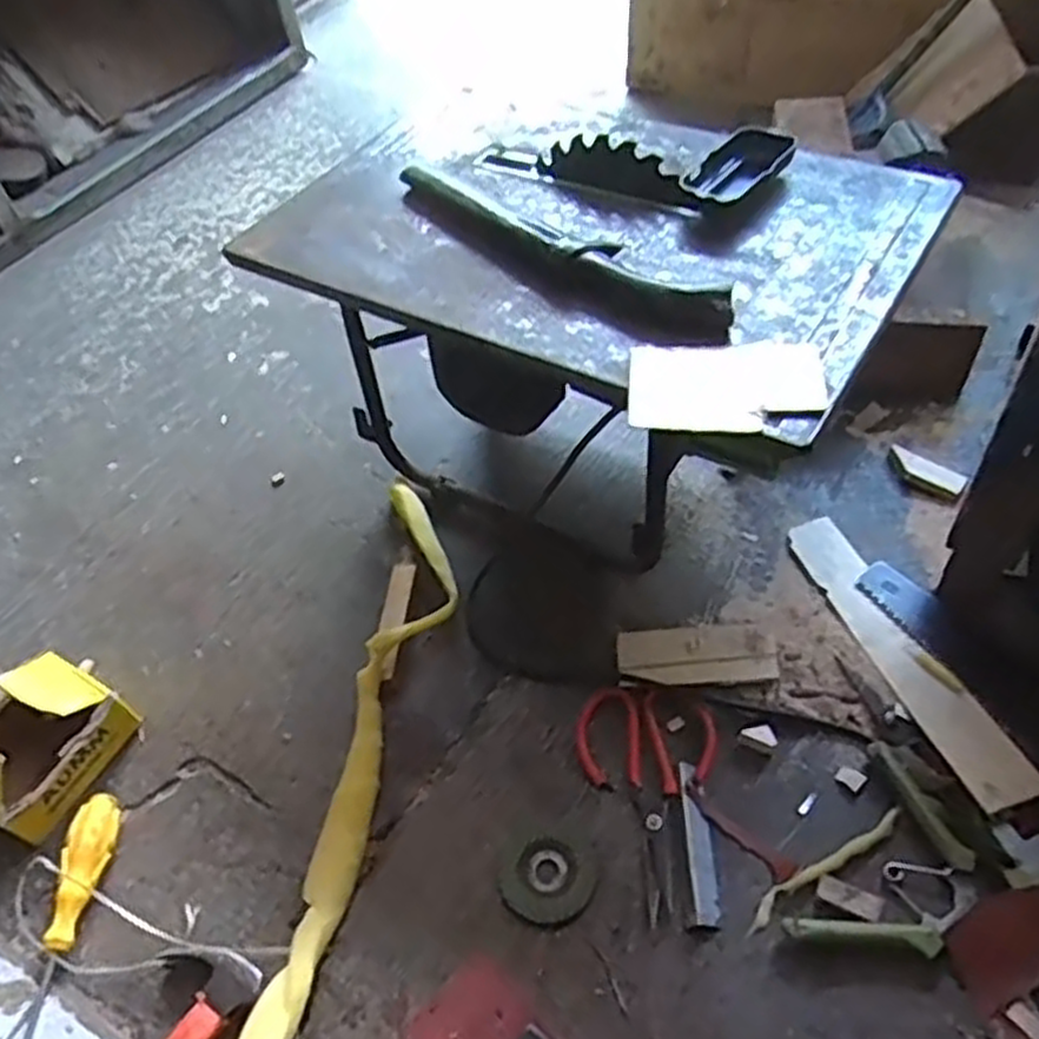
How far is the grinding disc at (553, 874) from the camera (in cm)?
60.4
